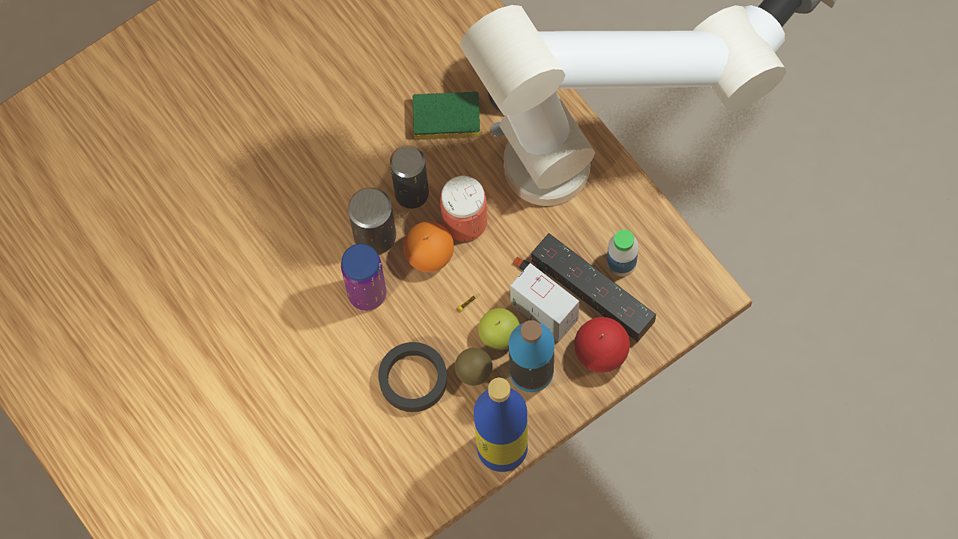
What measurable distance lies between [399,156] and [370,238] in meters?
0.132

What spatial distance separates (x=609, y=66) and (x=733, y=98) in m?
0.205

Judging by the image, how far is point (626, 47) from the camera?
307.5 cm

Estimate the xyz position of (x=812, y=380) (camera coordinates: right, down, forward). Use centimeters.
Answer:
(64.2, 21.4, 428.7)

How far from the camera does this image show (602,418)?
14.014ft

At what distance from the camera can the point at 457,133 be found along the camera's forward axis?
11.405 feet

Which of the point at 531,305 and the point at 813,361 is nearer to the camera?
the point at 531,305

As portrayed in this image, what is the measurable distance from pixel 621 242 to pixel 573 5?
1.355 m

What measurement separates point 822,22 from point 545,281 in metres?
1.469

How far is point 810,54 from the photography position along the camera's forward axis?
178.10 inches

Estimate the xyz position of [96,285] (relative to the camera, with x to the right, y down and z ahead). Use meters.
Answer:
(-0.589, 0.025, 3.423)

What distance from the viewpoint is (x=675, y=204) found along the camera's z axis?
4.418 metres

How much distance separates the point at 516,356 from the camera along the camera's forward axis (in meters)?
3.221

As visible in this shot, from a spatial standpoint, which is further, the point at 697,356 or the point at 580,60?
the point at 697,356

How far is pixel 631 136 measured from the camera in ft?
14.669

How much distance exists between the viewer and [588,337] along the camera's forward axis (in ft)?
10.821

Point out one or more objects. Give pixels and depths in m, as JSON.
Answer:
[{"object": "can", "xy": [372, 218], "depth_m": 3.318}]

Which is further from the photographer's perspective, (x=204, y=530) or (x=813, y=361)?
(x=813, y=361)
